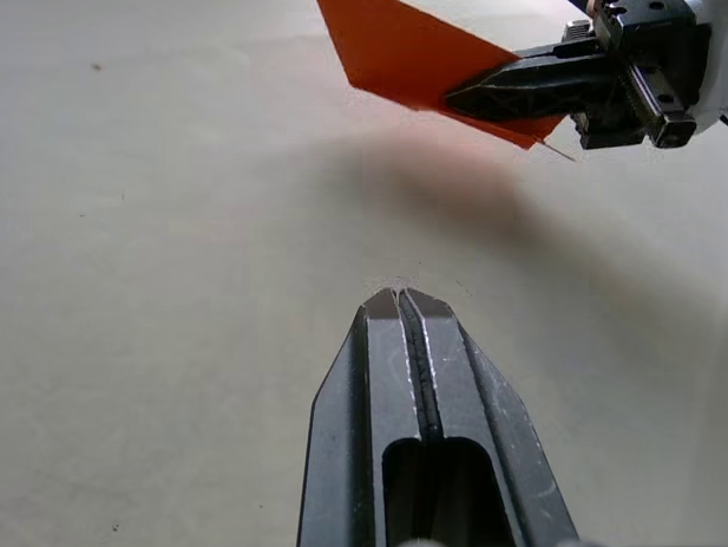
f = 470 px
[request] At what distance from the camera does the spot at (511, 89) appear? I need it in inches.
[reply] Maybe 8.4 in.
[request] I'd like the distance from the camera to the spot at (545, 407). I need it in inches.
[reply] 7.0 in, roughly.
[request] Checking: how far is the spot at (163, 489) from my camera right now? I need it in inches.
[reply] Looks like 4.5 in.
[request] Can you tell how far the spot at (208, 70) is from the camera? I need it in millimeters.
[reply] Somewhere near 225 mm.
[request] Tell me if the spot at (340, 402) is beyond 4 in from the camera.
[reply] Nope.
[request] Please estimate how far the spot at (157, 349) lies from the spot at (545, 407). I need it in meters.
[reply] My estimate is 0.139 m.
